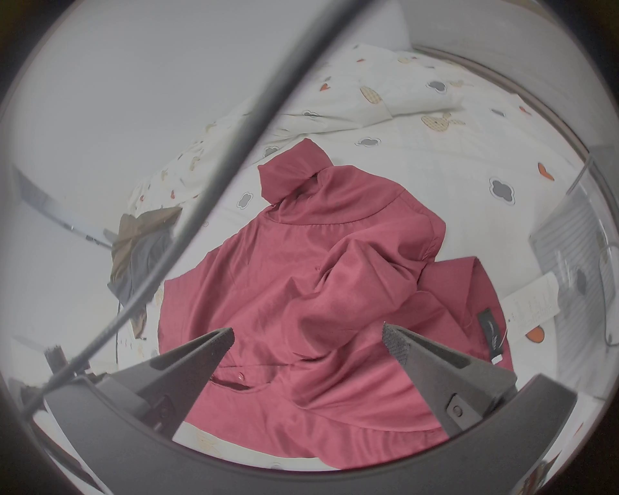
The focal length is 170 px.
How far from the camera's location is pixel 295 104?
32.1 centimetres

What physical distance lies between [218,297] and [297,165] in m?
0.246

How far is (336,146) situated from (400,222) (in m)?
0.229

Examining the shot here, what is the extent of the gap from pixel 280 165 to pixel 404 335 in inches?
9.17

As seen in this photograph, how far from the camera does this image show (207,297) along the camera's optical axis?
252mm

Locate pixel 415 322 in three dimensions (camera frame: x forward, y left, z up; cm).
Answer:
(13.2, -9.9, -6.9)

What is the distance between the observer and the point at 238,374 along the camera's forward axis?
0.626 ft

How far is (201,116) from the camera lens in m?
0.637

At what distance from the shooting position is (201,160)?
1.490 ft

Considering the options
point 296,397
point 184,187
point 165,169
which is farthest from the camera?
point 165,169

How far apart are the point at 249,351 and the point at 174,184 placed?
0.813 m

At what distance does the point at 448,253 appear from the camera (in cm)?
15.7

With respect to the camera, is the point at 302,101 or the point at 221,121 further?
the point at 221,121

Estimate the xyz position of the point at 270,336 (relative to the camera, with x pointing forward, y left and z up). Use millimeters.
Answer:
(199, 50, -115)

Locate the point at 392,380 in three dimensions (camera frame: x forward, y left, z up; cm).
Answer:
(10.8, -7.1, -11.2)

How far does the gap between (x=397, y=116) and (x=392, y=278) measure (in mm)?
352

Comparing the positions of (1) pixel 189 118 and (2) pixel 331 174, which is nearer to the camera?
(2) pixel 331 174

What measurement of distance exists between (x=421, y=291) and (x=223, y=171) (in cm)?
54.7

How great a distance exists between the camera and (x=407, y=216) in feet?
0.581

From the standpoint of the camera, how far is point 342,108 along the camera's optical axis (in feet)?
0.892

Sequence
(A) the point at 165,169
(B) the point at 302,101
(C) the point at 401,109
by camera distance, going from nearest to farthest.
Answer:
1. (C) the point at 401,109
2. (B) the point at 302,101
3. (A) the point at 165,169

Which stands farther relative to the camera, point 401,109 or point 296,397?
point 401,109

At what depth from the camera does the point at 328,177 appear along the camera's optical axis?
0.697 ft
